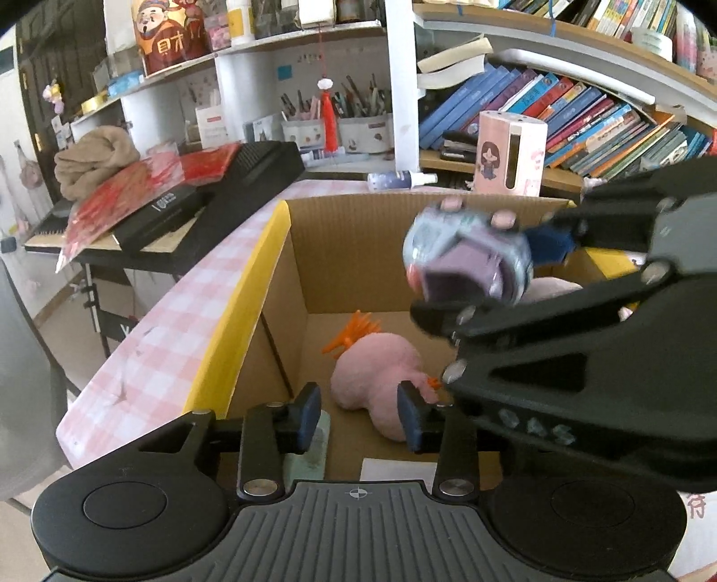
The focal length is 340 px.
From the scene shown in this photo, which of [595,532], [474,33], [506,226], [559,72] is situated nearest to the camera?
[595,532]

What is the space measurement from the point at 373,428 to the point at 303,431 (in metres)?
0.14

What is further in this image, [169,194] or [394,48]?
[169,194]

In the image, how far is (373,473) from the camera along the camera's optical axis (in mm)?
196

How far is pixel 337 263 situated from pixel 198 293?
0.628ft

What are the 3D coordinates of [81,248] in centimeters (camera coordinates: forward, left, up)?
(49.0, 56.0, 12.2)

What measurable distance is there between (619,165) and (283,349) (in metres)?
0.67

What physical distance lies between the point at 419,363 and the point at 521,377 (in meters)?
0.16

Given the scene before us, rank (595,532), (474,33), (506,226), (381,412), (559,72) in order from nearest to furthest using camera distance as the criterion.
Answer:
(595,532), (506,226), (381,412), (559,72), (474,33)

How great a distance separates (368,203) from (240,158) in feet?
1.56

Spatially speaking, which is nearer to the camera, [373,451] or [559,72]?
[373,451]

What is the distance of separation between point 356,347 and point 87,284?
121.8 centimetres

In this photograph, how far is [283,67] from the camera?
72.5 centimetres

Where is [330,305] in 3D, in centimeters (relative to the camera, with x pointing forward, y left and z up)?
(31.1, 2.8, 0.3)

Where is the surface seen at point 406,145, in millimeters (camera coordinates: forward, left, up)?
(524, -79, 281)

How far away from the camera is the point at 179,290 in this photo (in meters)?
0.37

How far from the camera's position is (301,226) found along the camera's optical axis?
25.7 centimetres

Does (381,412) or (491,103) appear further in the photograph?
(491,103)

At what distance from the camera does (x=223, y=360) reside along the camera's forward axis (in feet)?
0.45

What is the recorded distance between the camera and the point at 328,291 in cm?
30.0

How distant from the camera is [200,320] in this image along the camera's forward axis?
32.5 cm

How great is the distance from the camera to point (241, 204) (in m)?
0.51

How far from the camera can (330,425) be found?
228 millimetres
